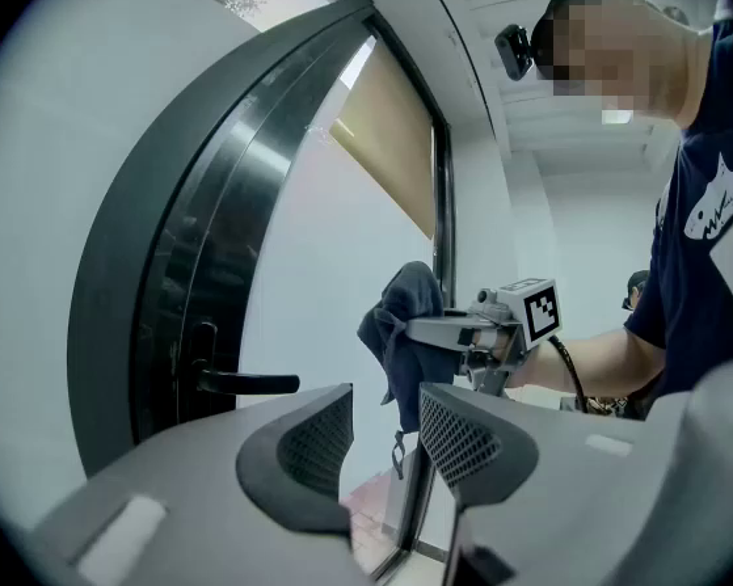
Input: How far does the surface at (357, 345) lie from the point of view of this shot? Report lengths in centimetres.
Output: 43.3 centimetres.
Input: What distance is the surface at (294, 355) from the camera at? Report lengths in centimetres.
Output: 31.0 centimetres.
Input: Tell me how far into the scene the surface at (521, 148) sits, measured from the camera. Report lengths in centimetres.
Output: 125.5 centimetres.
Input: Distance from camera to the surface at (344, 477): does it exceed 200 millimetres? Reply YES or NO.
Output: YES.
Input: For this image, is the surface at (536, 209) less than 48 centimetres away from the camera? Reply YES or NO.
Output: NO.
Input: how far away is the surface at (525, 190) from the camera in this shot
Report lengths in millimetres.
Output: 1218 millimetres.
